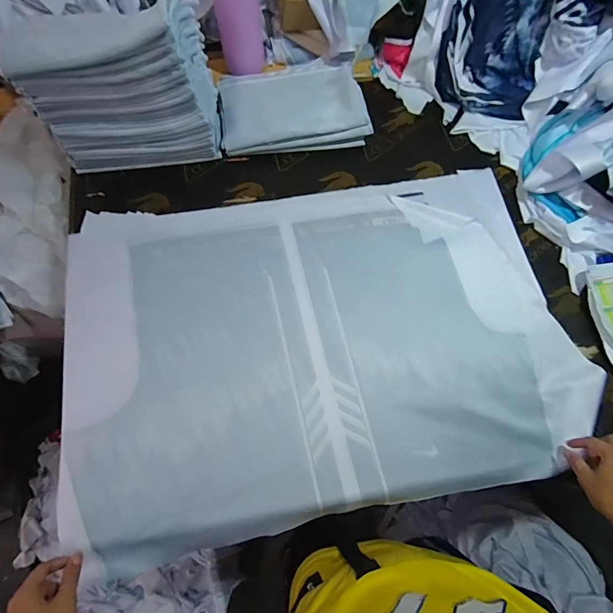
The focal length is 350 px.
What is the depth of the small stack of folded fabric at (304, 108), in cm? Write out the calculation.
Opposite edges: (220, 116), (367, 105)
Real span ≈ 32.3 cm
Span in the image = √((367 − 220)² + (116 − 105)²) = 147 px
Depth = focal length × real span ÷ span in the image = 350 × 32.3 ÷ 147 = 76.9 cm
